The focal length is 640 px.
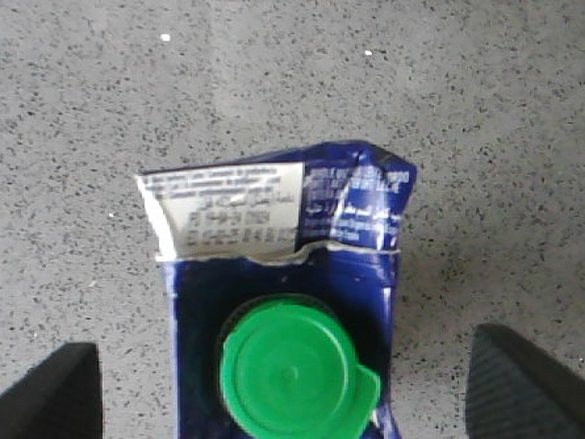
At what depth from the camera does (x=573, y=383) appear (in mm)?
88

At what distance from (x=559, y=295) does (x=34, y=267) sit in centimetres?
28.7

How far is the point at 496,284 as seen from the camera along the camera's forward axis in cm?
35.9

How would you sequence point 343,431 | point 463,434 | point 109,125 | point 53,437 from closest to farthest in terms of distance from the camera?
1. point 53,437
2. point 343,431
3. point 463,434
4. point 109,125

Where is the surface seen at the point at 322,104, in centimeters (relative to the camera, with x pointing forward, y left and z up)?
(37.7, -1.8, 6.8)

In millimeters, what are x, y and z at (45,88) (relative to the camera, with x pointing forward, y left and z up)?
(372, 141, 75)

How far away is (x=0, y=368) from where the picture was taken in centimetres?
33.9

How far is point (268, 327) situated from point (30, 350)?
23.5 centimetres

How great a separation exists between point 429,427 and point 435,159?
0.15 meters

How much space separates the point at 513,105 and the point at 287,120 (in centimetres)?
13.5

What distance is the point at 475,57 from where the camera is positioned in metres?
0.39

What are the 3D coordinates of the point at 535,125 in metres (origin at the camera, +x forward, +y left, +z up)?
(0.379, -0.144, 0.055)

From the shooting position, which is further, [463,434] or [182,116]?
[182,116]

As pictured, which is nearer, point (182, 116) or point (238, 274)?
point (238, 274)

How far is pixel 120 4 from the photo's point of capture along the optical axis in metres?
0.39

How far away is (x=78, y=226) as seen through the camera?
35.6cm

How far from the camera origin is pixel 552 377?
0.295 feet

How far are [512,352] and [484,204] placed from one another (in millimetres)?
282

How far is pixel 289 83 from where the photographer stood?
379mm

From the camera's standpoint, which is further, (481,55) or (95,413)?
(481,55)

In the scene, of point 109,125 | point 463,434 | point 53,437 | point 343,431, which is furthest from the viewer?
point 109,125

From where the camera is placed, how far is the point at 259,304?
15.6 centimetres

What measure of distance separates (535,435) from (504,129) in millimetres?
314
